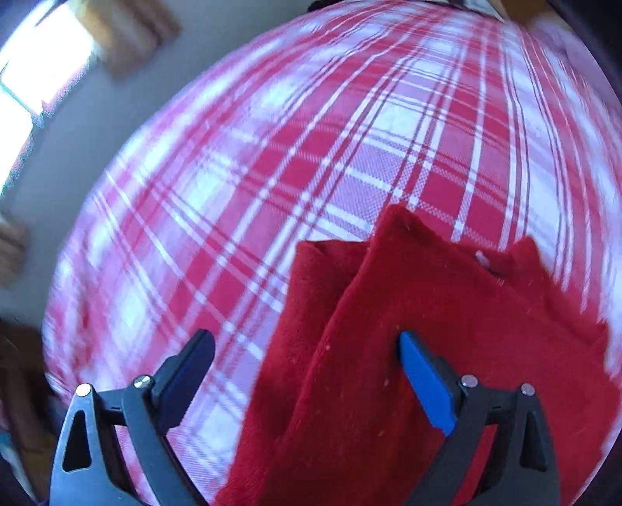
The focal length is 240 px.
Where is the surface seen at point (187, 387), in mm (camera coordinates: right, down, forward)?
(-47, 49, 79)

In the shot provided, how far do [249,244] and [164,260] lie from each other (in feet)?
0.359

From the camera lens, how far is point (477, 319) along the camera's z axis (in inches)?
4.78

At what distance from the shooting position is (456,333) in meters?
0.121

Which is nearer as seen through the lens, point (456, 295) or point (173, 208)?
point (456, 295)

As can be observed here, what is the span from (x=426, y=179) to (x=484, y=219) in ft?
0.202

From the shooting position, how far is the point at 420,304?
0.418 ft

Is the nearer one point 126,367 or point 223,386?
point 223,386

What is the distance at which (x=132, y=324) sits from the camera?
0.218 metres

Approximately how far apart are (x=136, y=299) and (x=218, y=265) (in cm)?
12.5

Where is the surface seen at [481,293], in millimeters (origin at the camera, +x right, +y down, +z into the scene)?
(118, 18, 126)

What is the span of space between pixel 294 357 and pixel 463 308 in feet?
0.358

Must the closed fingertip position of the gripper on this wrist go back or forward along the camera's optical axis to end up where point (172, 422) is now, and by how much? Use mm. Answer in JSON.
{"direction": "back", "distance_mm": 66}

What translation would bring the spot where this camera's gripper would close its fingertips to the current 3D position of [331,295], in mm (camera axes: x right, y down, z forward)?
(15, -20, 7)

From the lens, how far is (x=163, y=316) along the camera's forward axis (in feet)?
0.682

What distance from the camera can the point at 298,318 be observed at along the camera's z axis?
131 millimetres

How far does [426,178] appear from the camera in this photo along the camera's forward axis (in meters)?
0.176

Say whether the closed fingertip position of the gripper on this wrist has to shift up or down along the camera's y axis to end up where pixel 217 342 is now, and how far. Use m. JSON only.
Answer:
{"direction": "down", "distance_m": 0.028}

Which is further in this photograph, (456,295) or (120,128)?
(120,128)

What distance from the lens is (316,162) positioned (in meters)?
0.213

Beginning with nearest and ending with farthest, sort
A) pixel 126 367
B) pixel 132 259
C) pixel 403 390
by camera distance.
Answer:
pixel 403 390
pixel 126 367
pixel 132 259

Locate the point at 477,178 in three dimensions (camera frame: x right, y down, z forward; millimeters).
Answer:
(156, -78, 162)

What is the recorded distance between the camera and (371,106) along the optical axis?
22.0cm

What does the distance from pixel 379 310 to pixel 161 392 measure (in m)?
0.112

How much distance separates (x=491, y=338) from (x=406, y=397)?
0.231 ft

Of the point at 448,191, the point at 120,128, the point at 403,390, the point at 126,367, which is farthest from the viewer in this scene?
the point at 120,128

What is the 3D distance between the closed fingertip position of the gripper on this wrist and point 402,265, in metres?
0.068
